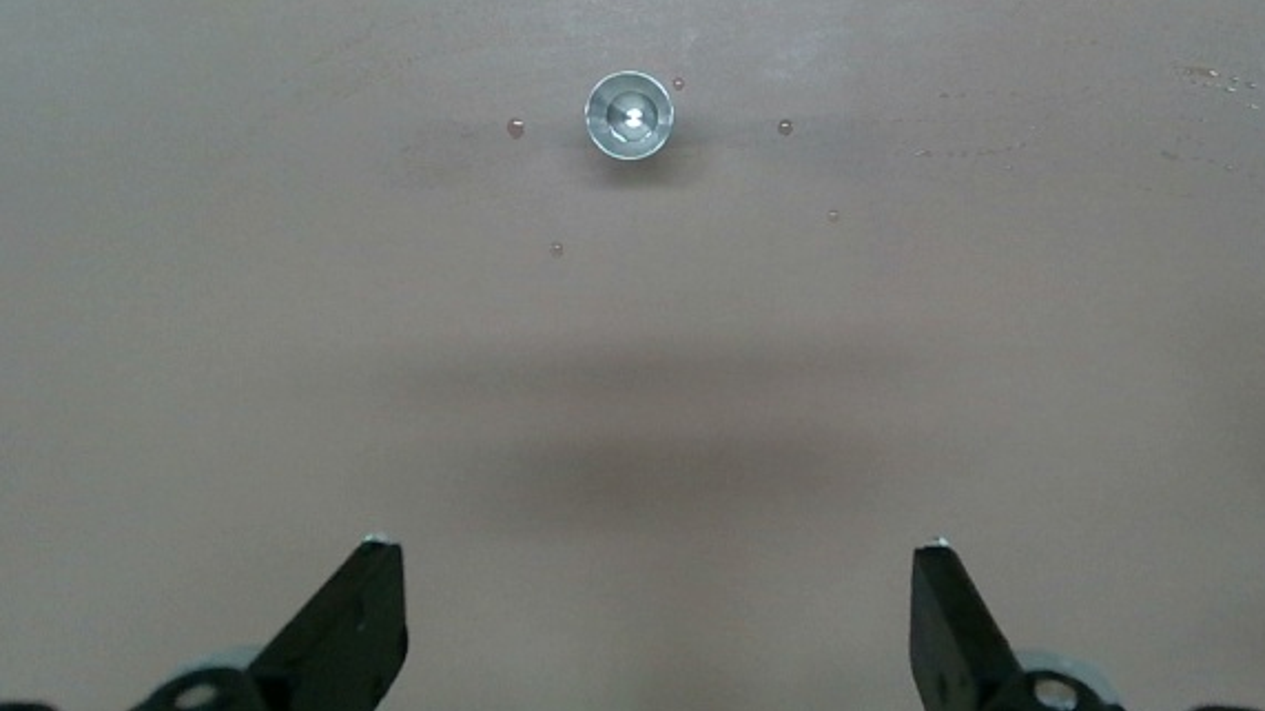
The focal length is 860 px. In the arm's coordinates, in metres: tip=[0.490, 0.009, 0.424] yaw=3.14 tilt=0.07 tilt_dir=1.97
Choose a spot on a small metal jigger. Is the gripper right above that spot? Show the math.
Small metal jigger: pixel (632, 114)
Where the gripper would land: (684, 232)
Gap right in the picture ≈ -0.027 m
Gap up in the picture ≈ 0.083 m
Picture right, in the arm's axes = (cos(yaw), sin(yaw)) = (cos(3.14), sin(3.14)) = (-1.000, 0.002)
Picture up, in the arm's axes = (-sin(yaw), cos(yaw)) = (-0.002, -1.000)
Move = gap right * picture right + gap up * picture up = -0.027 * (-1.000, 0.002) + 0.083 * (-0.002, -1.000) = (0.027, -0.083) m
Target = tip + move = (0.490, 0.009) + (0.027, -0.083) = (0.517, -0.074) m
Length of the move = sqrt(0.027^2 + (-0.083)^2) = 0.087 m
Lined up (within 0.02 m)? 0.087 >= 0.02, so no
